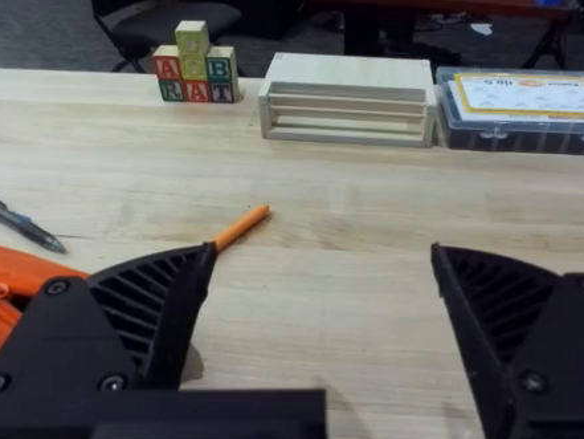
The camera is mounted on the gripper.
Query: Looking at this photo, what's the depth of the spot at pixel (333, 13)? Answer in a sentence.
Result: That's 335.1 cm.
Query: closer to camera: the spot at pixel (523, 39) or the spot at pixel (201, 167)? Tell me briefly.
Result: Should be the spot at pixel (201, 167).
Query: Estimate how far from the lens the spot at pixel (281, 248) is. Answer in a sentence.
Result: That's 40.5 cm.
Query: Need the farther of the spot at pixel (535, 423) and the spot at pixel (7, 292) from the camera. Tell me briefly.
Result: Farther: the spot at pixel (7, 292)
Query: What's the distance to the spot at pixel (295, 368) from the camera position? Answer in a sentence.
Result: The camera is 32.2 cm from the spot at pixel (295, 368).
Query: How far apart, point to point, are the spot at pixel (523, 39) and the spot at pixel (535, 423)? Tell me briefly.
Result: ~342.1 cm
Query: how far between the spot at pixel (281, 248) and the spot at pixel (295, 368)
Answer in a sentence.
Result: It comes to 11.2 cm.
